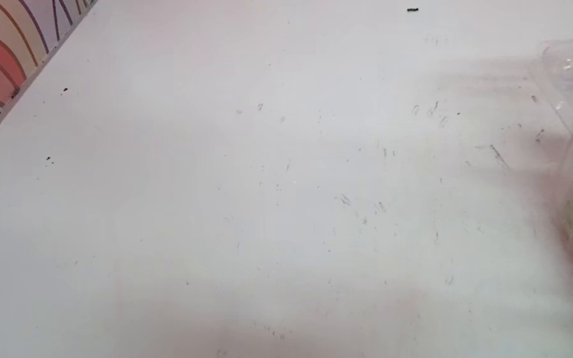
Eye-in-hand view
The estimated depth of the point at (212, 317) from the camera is 19.0 cm.
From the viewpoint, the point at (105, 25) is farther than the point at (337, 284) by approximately 15.8 cm.
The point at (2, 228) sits 23.0 cm from the camera.
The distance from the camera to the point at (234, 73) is 29.8 cm.
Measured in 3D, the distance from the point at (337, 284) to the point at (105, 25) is 28.9 cm.
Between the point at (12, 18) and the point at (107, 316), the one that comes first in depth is the point at (107, 316).
